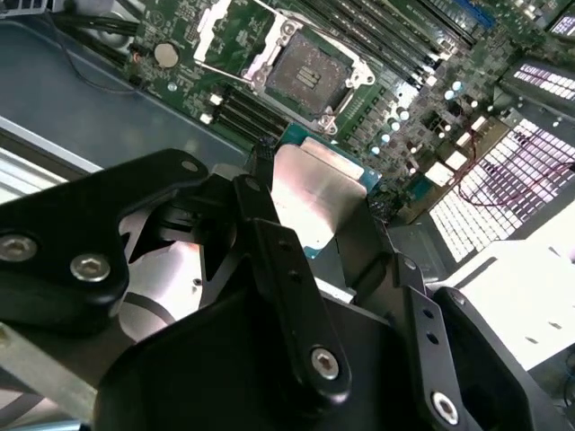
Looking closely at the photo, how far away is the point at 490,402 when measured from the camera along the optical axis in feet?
0.28

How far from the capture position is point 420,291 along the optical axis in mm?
106

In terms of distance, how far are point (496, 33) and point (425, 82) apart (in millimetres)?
67

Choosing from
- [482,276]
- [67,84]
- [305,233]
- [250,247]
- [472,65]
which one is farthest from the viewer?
[472,65]

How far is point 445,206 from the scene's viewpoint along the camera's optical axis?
0.33 meters

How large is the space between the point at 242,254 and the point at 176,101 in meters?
0.28

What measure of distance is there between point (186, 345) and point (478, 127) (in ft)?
1.10

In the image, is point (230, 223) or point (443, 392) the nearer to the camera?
point (443, 392)

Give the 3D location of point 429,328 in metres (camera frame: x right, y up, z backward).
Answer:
(0.034, -0.028, -0.086)

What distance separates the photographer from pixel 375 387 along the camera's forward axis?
7.0 cm

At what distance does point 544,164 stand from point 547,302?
330 mm

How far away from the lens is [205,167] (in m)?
0.11

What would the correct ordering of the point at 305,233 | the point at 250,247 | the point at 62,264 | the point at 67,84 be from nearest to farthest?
the point at 62,264 < the point at 250,247 < the point at 305,233 < the point at 67,84

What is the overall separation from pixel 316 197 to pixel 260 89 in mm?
205

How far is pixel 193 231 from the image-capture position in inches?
4.13

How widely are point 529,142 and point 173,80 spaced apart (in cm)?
30.0

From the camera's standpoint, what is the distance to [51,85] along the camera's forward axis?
0.904ft

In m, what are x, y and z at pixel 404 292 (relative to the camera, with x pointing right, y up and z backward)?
(0.033, -0.021, -0.097)

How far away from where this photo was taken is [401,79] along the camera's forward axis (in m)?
0.31

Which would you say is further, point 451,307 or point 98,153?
point 98,153

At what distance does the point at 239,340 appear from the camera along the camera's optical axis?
6.8cm

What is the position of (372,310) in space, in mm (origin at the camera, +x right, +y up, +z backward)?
(26, -29, -109)

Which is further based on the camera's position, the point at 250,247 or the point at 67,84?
the point at 67,84
